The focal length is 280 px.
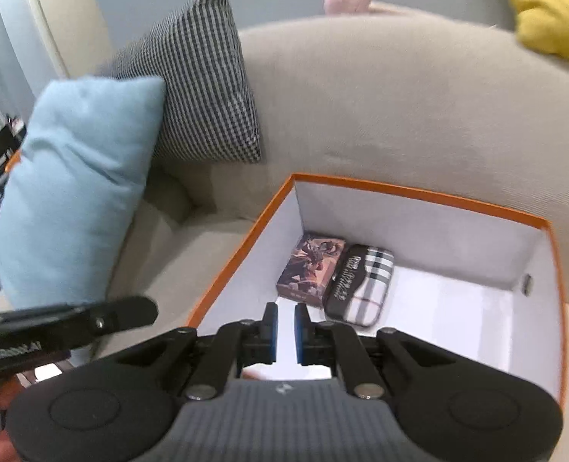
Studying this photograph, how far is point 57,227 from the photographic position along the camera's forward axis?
309 millimetres

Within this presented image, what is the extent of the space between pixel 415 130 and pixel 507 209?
0.134 metres

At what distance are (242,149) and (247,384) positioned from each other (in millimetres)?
355

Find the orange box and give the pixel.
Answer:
[413,193]

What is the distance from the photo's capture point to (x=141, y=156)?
346mm

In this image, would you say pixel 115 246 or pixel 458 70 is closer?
pixel 458 70

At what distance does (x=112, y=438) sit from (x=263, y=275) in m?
0.277

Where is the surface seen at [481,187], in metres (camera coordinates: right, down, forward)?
(0.223, -0.053, 0.269)

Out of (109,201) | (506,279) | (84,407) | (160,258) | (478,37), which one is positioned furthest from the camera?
(160,258)

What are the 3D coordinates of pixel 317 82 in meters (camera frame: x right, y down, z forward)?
(0.039, -0.182, 0.316)

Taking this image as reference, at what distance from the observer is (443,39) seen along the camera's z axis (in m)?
0.230

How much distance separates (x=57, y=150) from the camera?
1.016ft

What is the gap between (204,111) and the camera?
344 millimetres

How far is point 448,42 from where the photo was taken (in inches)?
9.01

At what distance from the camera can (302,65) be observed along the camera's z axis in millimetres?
316

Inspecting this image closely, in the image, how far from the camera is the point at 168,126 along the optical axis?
365mm

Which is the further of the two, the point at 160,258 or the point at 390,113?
the point at 160,258

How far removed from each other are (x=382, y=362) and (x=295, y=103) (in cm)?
33.3
